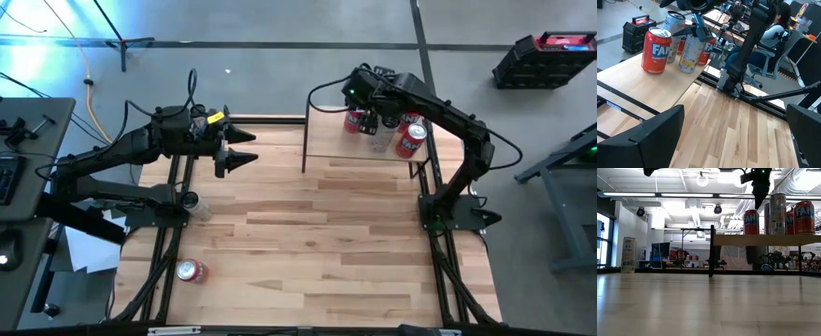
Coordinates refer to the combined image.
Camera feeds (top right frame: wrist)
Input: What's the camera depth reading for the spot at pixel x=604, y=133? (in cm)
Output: 42.8 centimeters
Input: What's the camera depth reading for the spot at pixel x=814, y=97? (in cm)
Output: 65.7 centimeters
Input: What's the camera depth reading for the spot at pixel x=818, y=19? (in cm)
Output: 399.1 centimeters
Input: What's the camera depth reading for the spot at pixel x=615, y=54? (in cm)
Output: 204.7 centimeters
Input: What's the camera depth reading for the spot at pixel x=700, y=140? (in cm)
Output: 51.0 centimeters
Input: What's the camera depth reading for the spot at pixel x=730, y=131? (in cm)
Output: 58.7 centimeters
